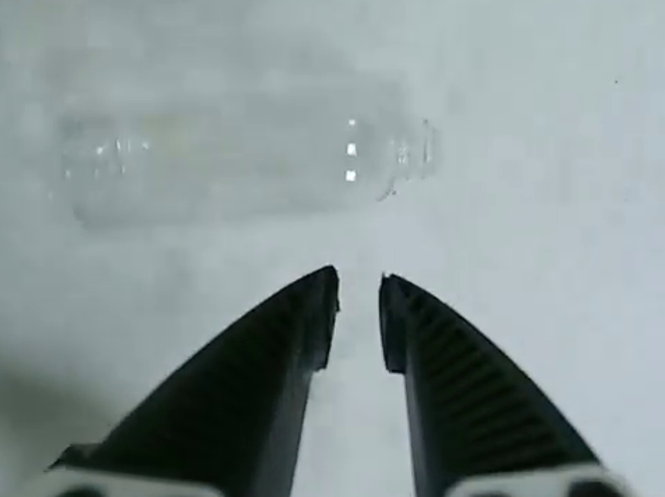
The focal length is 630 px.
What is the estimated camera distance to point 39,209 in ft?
0.779

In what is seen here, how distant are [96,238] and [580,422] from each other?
0.672ft

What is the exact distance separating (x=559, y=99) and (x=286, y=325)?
0.451ft

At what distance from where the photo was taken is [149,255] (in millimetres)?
242

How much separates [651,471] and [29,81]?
0.939 ft

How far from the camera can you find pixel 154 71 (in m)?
0.214

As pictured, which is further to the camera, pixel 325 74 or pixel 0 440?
pixel 0 440

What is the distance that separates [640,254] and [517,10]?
0.331 feet

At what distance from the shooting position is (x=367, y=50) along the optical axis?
0.204 m

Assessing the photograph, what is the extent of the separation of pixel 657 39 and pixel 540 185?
0.198 ft

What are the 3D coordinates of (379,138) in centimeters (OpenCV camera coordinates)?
(1.6, -3.8, 21.6)

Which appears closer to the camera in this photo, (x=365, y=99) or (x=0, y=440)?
(x=365, y=99)

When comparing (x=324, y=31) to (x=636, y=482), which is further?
(x=636, y=482)

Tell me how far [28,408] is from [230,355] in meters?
0.201

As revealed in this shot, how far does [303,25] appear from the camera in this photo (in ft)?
0.667

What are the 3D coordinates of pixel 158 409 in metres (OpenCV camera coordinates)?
(-0.026, 0.024, 0.097)

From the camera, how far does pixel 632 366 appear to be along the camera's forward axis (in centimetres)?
24.5

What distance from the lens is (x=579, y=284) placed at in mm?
232

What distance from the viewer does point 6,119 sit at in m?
0.225

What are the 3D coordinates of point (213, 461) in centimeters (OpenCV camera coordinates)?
(-1.6, 2.9, 8.8)

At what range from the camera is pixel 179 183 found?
22.9 cm
